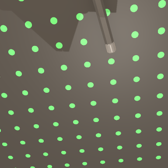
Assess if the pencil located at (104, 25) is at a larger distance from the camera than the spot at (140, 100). no
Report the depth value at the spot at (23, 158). Along the camera's viewing axis, the spot at (23, 158) is 10.8 in out.
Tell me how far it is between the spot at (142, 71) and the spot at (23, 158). The real-world distance between the spot at (142, 71) and the spot at (23, 158) is approximately 6.9 in.
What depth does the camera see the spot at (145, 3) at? The z-distance from the camera to the spot at (145, 3) is 7.1 in.
